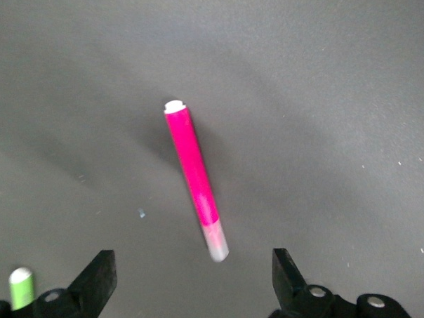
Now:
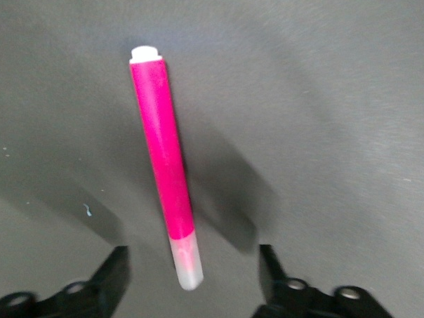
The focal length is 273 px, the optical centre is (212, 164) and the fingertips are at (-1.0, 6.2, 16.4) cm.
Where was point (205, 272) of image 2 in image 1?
[231, 247]
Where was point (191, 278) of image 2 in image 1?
[220, 253]
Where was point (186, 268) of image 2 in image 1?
[215, 246]
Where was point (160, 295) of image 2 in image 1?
[198, 269]
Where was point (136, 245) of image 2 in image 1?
[177, 234]
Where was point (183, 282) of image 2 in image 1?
[214, 257]
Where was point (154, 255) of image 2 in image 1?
[191, 239]
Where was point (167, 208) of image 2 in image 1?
[198, 205]
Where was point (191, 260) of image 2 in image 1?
[219, 240]
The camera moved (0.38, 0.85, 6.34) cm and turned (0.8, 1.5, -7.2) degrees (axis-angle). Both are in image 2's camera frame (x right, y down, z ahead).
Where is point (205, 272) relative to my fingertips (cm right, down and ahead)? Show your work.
Same point in image 1: (231, 247)
Lens distortion: small
Without the rotation = (231, 247) rotated by (-0.8, -1.5, 7.2) degrees = (213, 252)
Parallax in y = 252 - 272 = -20 px
Pixels from centre = 252 - 164 = 88 px
Depth = (focal length * move down - pixels from centre * move ahead) / parallax = (273 * 0.85 - 88 * 6.34) / (-20) = (232.05 - 557.92) / (-20) = -325.87 / (-20) = 16.3 cm
Right of the camera = (x - centre x) * depth / focal length = (205 - 212) * 16.3 / 273 = -0.4 cm
Down from the camera = (y - centre y) * depth / focal length = (272 - 164) * 16.3 / 273 = 6.4 cm
Offset = (right, down, depth) - fingertips = (-0.4, 6.4, 16.3) - (-1.0, 6.2, 16.4) = (0.6, 0.2, -0.1) cm
Between the fingers? yes
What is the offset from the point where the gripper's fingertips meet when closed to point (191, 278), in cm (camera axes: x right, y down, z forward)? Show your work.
Same point in image 1: (220, 253)
Lens distortion: small
Without the rotation = (220, 253) rotated by (-0.8, -1.5, 7.2) degrees = (201, 257)
Parallax in y = 257 - 278 = -21 px
Pixels from centre = 257 - 164 = 93 px
Depth = (focal length * move down - pixels from centre * move ahead) / parallax = (273 * 0.85 - 93 * 6.34) / (-21) = (232.05 - 589.62) / (-21) = -357.57 / (-21) = 17.0 cm
Right of the camera = (x - centre x) * depth / focal length = (191 - 212) * 17.0 / 273 = -1.3 cm
Down from the camera = (y - centre y) * depth / focal length = (278 - 164) * 17.0 / 273 = 7.1 cm
Offset = (right, down, depth) - fingertips = (-1.3, 7.1, 17.0) - (-1.0, 6.2, 16.4) = (-0.3, 0.9, 0.6) cm
Between the fingers? yes
